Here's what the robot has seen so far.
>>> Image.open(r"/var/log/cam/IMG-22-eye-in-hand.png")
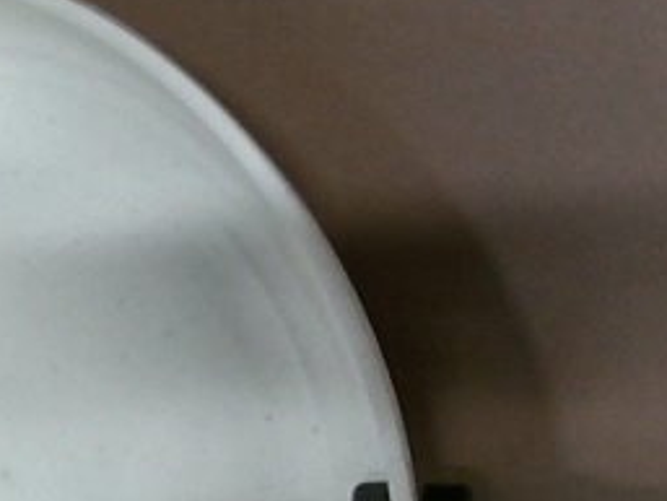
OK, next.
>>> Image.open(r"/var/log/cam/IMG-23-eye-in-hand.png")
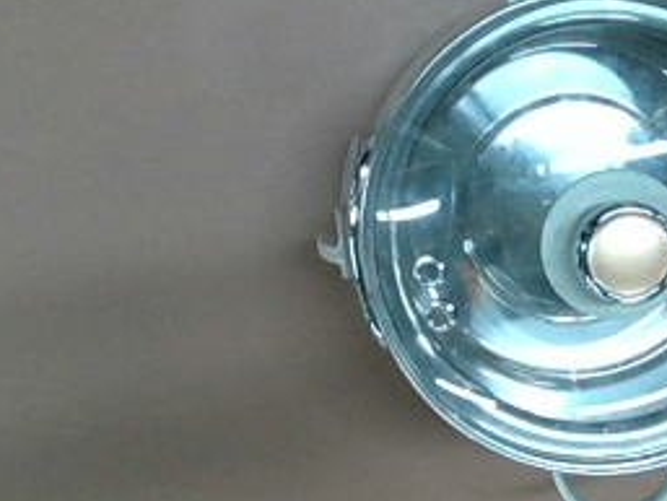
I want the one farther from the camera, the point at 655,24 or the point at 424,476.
the point at 424,476
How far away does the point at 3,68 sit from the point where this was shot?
61.8 cm
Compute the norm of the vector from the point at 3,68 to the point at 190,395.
22.5 cm
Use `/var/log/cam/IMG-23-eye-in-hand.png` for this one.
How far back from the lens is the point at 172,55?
60.9 cm
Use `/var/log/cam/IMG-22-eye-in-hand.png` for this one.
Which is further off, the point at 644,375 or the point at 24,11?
the point at 24,11
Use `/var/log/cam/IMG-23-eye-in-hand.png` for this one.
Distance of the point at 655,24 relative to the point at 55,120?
35.4 cm
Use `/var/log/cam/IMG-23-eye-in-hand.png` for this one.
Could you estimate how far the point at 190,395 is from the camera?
64.3 cm
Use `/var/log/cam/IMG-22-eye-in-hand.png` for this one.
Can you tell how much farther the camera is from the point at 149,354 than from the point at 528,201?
3.4 cm
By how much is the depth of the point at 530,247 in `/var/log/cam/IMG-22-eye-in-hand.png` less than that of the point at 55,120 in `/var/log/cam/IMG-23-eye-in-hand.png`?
46.4 cm
